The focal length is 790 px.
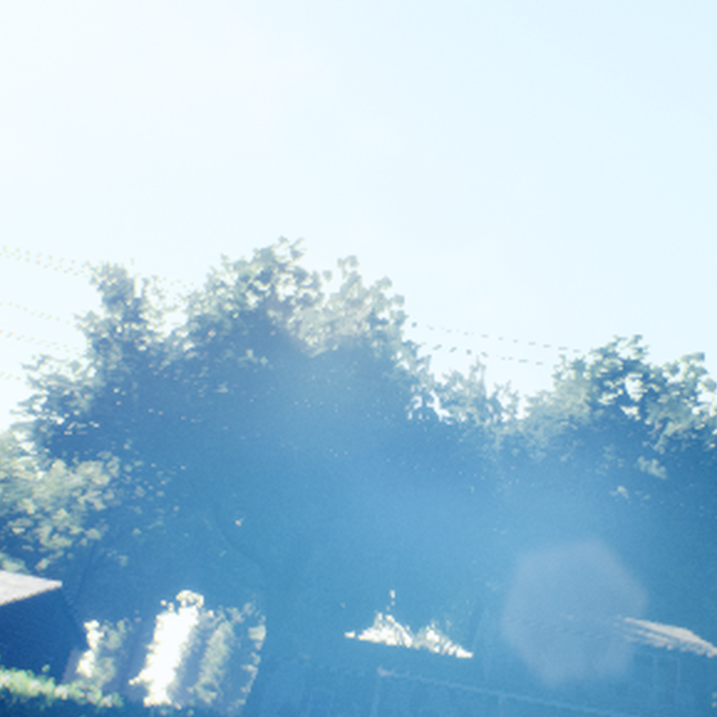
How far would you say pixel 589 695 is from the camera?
34.6 m

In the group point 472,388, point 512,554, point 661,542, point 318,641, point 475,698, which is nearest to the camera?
point 475,698

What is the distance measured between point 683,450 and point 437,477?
2284 cm

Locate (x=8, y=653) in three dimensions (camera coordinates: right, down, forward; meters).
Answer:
(-14.82, 12.89, 34.34)

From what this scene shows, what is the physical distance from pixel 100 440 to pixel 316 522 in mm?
17747

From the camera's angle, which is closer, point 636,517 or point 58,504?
point 636,517

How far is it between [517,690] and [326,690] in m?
9.35

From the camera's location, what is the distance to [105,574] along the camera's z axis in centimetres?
7807

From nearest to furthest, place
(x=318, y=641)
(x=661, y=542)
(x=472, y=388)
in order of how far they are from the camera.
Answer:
(x=318, y=641), (x=661, y=542), (x=472, y=388)

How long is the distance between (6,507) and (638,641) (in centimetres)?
6107

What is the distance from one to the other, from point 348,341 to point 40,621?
87.8 feet

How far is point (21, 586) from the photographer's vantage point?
35245mm

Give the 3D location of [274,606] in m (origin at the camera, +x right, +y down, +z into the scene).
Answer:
(-6.13, 18.92, 58.51)

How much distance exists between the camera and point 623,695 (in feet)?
113

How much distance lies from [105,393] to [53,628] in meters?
20.3

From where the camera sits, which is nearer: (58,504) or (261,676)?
(261,676)

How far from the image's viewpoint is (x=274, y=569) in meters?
58.7

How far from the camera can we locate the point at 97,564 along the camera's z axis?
67.8 metres

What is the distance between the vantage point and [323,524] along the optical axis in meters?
60.0

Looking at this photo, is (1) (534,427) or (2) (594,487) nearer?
(2) (594,487)

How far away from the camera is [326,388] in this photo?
2190 inches

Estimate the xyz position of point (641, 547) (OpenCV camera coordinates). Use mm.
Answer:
(20520, 13914, 54641)

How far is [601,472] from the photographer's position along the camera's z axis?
2268 inches
